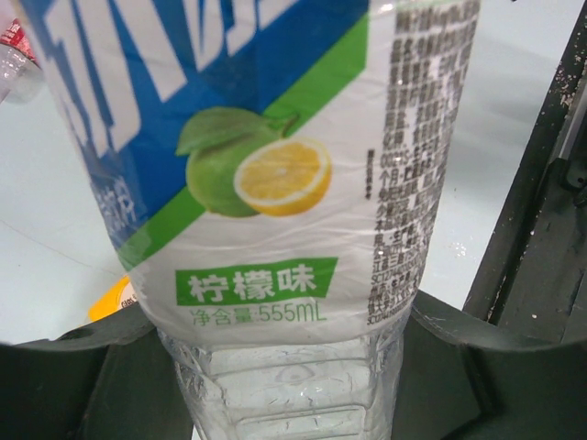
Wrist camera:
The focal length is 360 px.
pixel column 483, row 195 observed depth: 413mm
pixel column 315, row 269 distance from viewpoint: 67mm
straight-line distance pixel column 247, row 347 to pixel column 571, row 214: 445mm
pixel column 332, row 221 range from camera: 61mm
